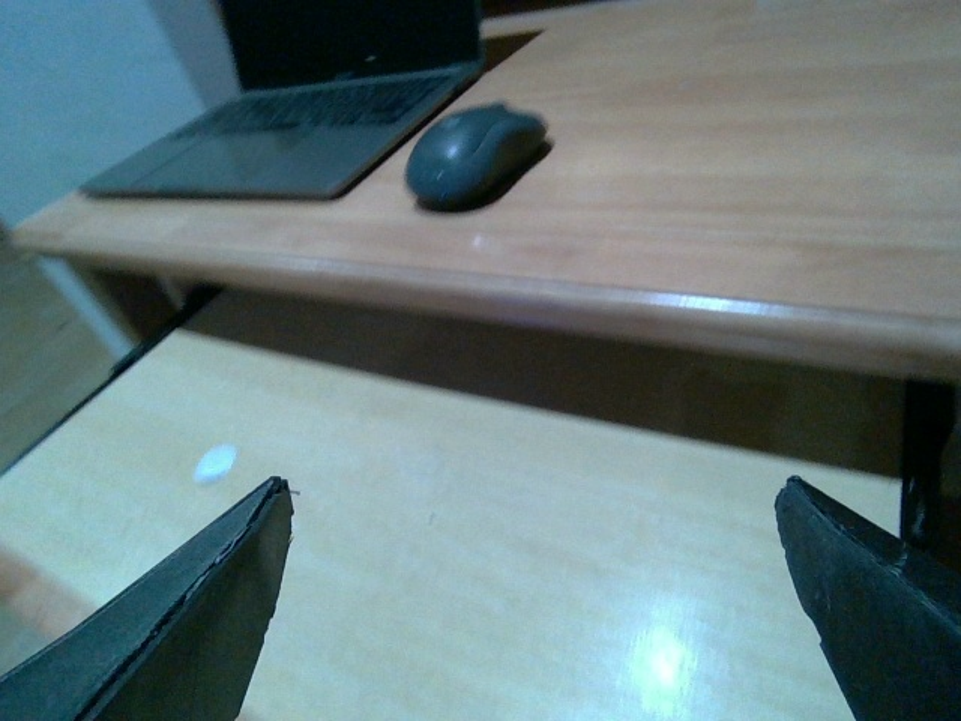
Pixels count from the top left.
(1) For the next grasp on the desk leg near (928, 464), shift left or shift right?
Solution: My answer: right.
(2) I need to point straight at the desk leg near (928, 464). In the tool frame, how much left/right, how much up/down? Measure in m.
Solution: It's 0.173 metres right and 0.084 metres down in the gripper's frame.
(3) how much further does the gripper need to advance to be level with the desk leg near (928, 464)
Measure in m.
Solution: Approx. 0.112 metres.
